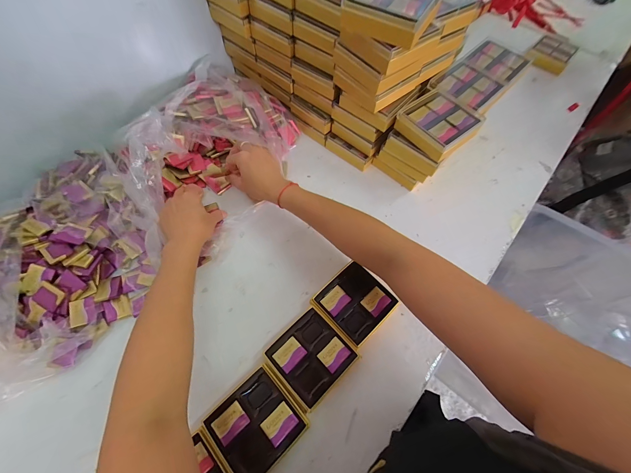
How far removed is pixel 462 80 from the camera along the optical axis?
18.79 inches

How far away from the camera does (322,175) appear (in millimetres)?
548

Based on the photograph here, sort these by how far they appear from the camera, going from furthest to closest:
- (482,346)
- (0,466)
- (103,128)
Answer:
(103,128)
(0,466)
(482,346)

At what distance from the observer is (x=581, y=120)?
2.158 feet

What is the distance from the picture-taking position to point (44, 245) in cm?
41.7

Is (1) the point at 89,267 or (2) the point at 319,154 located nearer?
(1) the point at 89,267

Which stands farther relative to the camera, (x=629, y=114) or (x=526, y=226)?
(x=629, y=114)

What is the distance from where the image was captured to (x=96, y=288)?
418 millimetres

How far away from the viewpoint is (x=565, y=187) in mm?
766

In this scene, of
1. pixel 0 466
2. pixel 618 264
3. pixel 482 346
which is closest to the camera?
pixel 482 346

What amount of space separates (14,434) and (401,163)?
0.702 m

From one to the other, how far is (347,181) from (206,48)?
1.339 ft

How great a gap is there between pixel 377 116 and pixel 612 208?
0.730m

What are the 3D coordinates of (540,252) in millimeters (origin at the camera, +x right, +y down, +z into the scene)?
(581, 41, 701)

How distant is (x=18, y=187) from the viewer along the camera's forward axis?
1.469ft

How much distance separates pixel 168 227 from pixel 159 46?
36.4 centimetres

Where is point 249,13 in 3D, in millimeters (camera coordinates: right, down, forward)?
(-118, -402, 489)

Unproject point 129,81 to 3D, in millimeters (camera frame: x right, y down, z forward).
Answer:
(-347, -290, 507)

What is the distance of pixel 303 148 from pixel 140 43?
34.3 centimetres

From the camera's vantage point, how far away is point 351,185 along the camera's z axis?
0.536 m

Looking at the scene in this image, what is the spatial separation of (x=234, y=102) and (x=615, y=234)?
1021mm

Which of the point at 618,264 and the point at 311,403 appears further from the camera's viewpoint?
the point at 618,264

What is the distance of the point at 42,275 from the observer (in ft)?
1.306
